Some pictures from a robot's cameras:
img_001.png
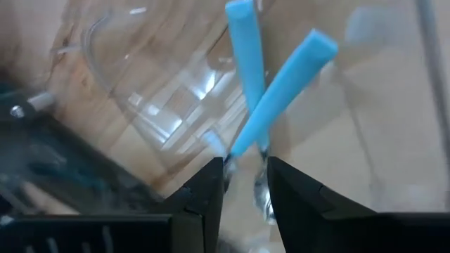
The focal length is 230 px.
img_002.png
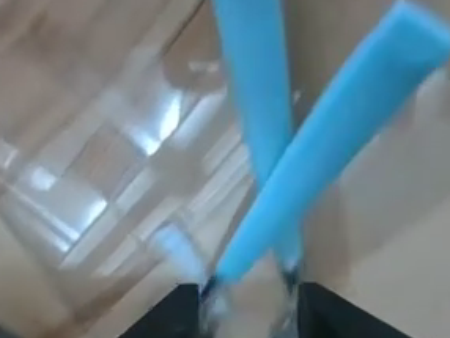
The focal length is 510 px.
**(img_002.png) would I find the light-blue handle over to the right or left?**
right

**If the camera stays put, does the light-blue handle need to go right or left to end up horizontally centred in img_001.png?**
left

